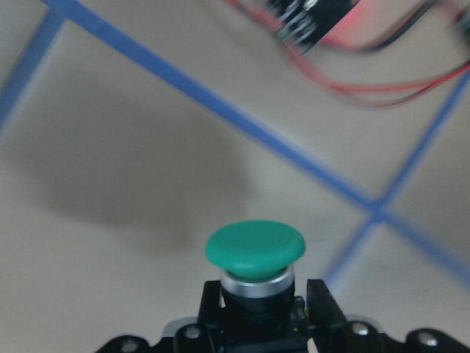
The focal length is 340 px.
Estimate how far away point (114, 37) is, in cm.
18.9
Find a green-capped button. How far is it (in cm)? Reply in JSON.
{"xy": [252, 249], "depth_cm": 13.6}
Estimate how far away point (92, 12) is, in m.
0.184
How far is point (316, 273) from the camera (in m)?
0.251
